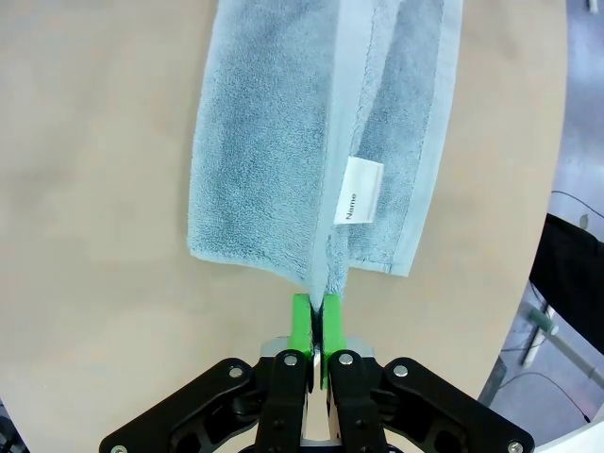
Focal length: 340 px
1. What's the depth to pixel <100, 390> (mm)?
278 mm
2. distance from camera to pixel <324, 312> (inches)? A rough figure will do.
5 in
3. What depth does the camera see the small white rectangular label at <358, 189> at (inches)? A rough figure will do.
9 in
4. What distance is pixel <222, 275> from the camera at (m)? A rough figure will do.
0.25 m
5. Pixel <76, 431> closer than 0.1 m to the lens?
no
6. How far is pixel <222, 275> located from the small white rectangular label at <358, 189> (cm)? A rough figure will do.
12 cm
